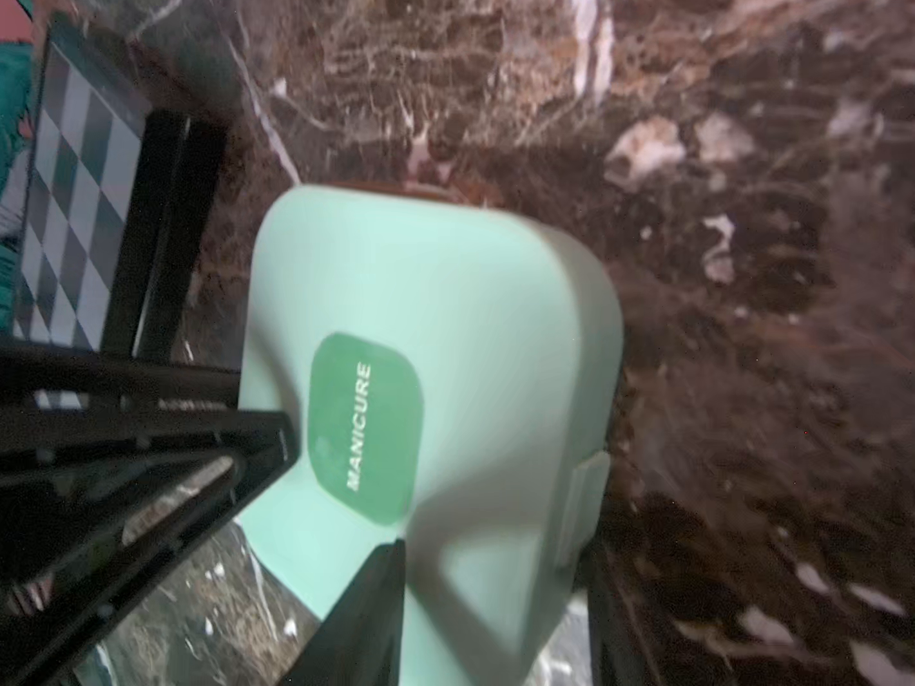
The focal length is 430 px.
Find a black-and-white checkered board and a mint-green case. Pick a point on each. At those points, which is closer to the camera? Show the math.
Black-and-white checkered board: pixel (84, 163), depth ≈ 20.2 cm
Mint-green case: pixel (437, 317), depth ≈ 9.3 cm
Compare the depths: 9.3 < 20.2
Closer to the camera: mint-green case
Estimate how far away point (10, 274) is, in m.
0.390
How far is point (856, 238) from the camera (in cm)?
7.7
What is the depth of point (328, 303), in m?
0.113
